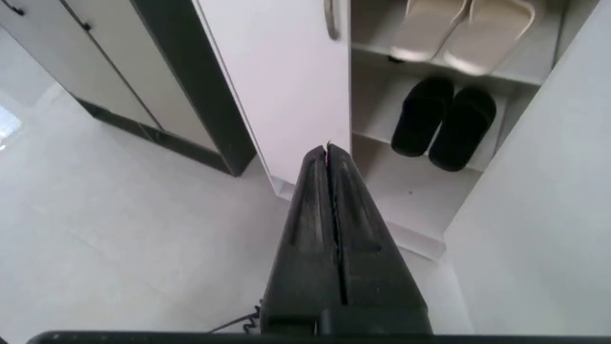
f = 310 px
the spot at [372, 28] range from camera	56.9 cm
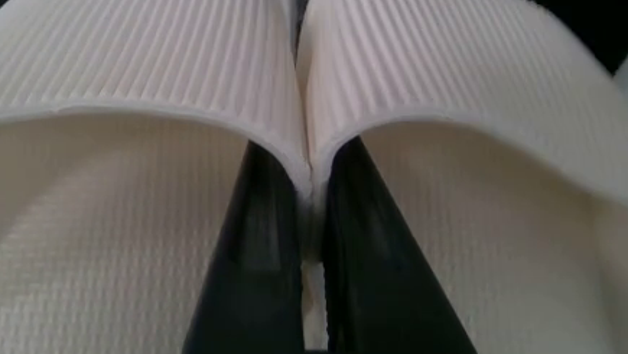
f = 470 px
the spot at [19, 335] range from camera	11.8 cm
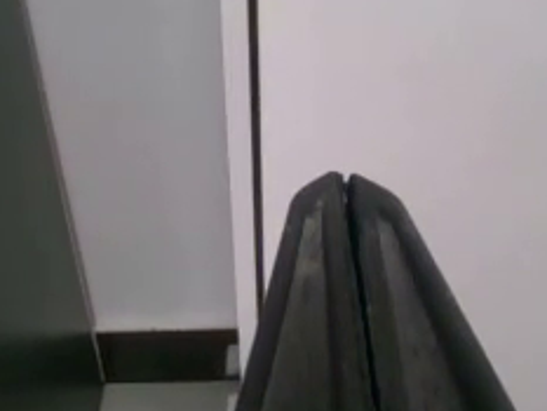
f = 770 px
the spot at [468, 170] range from camera	36.1 cm
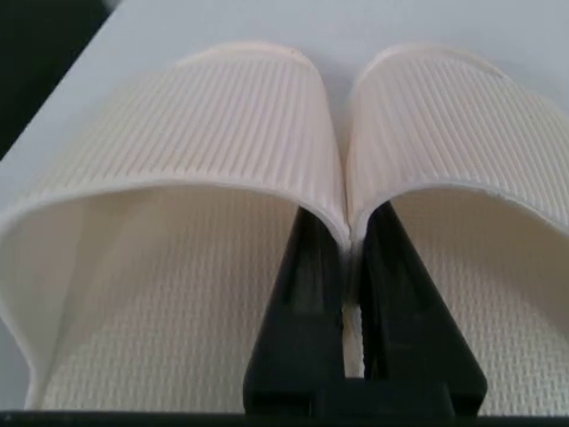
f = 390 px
the spot at [89, 363] range from camera	12.9 cm
